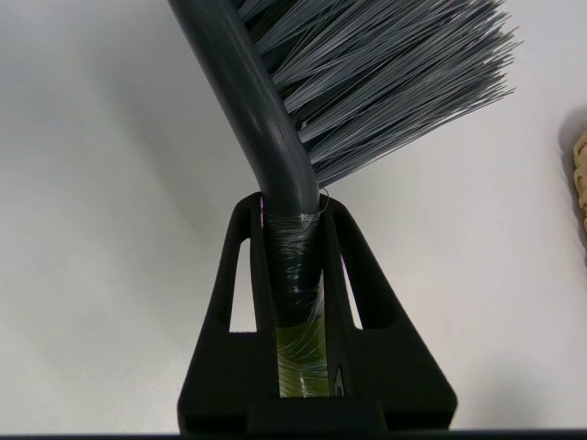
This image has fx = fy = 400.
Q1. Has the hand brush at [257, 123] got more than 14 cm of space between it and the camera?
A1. Nope.

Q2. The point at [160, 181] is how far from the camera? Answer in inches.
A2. 8.2 in from the camera.

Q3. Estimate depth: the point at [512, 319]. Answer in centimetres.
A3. Depth: 26.5 cm.

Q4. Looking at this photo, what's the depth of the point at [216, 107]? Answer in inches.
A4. The point at [216, 107] sits about 8.7 in away.

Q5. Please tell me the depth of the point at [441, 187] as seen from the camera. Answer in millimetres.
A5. Somewhere near 259 mm.

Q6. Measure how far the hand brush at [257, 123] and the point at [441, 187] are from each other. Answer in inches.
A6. Close to 7.5 in.

